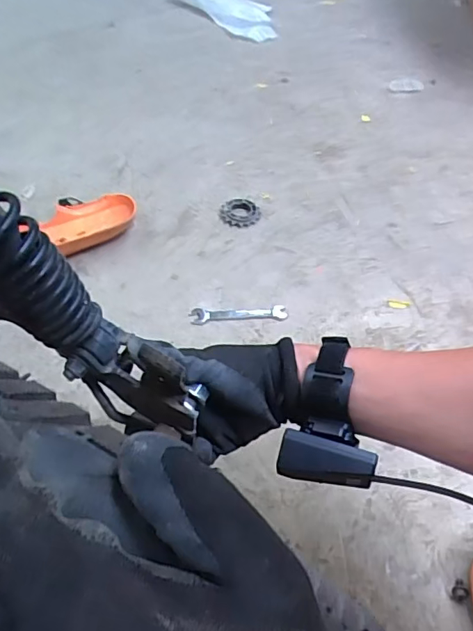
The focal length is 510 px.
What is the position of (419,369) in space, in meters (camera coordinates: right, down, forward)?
(0.128, 0.038, 0.359)

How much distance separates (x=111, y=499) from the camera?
0.17 m

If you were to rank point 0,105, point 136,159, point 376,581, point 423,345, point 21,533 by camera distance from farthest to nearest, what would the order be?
point 0,105
point 136,159
point 423,345
point 376,581
point 21,533

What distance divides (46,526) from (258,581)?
6.0 cm

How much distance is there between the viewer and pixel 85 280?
737 millimetres

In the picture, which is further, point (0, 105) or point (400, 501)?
point (0, 105)

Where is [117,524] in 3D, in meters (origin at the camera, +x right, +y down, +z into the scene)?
(-0.038, 0.067, 0.165)

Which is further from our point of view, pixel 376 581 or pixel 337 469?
pixel 376 581

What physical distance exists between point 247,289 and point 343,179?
13.03 inches

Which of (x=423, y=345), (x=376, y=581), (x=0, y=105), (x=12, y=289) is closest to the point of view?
(x=12, y=289)

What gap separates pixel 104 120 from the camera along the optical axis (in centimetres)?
106.8

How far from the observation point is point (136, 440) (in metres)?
0.17

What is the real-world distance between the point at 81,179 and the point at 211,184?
0.24 meters

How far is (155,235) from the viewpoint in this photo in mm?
830

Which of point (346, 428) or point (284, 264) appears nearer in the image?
point (346, 428)

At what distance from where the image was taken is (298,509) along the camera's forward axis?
542 mm

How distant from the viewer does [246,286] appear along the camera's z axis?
0.75 metres

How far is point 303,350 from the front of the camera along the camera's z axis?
397 mm

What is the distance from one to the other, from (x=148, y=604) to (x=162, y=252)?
2.304ft

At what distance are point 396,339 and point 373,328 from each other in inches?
1.32

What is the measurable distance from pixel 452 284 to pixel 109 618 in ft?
2.37

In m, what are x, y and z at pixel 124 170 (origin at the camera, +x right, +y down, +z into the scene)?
(-0.205, -0.268, 0.943)

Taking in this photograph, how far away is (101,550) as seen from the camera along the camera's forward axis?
0.14m
